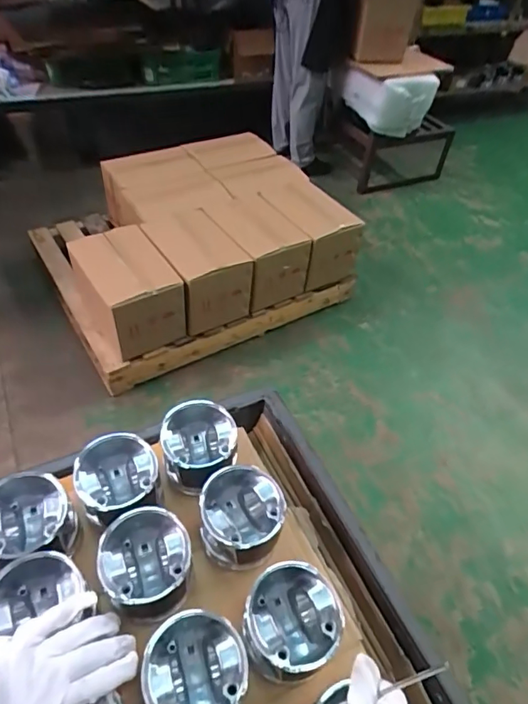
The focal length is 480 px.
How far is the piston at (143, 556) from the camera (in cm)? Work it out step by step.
Edges: (143, 507), (143, 621)
Real span ≈ 12.1 cm
Span in pixels = 621 - 507 = 114 px
Distance from the camera = focal length × real span / span in pixels = 480 × 12.1 / 114 = 50.9 cm
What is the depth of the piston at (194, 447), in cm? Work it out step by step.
Edges: (198, 399), (198, 494)
Real span ≈ 12.1 cm
Span in pixels = 494 - 399 = 95 px
Distance from the camera = focal length × real span / span in pixels = 480 × 12.1 / 95 = 61.1 cm
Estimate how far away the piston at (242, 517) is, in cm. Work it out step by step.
Edges: (242, 465), (242, 569)
Real span ≈ 12.1 cm
Span in pixels = 569 - 465 = 104 px
Distance from the camera = focal length × real span / span in pixels = 480 × 12.1 / 104 = 55.8 cm
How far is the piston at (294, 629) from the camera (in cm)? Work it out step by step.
Edges: (291, 560), (291, 683)
Real span ≈ 12.6 cm
Span in pixels = 683 - 560 = 123 px
Distance from the camera = focal length × real span / span in pixels = 480 × 12.6 / 123 = 49.2 cm
